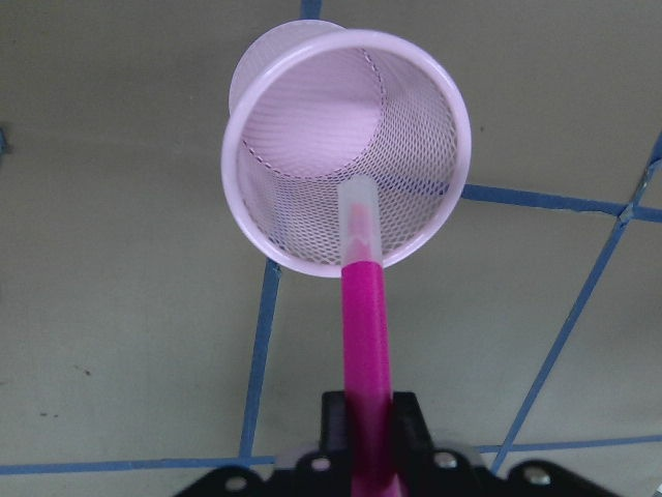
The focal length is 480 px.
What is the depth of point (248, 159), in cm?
23.6
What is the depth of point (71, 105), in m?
0.232
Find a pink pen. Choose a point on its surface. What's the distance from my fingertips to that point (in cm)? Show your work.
Where the fingertips would meet: at (368, 421), depth: about 16.0 cm
Pink pen: at (368, 392), depth: about 14.7 cm
Ahead = object depth - fingertip depth = 14.7 - 16.0 = -1.3 cm
Right of the fingertips: about -0.1 cm
Down from the fingertips: about -1.4 cm
Straight-line distance = sqrt(ahead^2 + right^2 + down^2) = sqrt((-1.3)^2 + (-0.1)^2 + (-1.4)^2) = 1.9 cm
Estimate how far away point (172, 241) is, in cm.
27.8
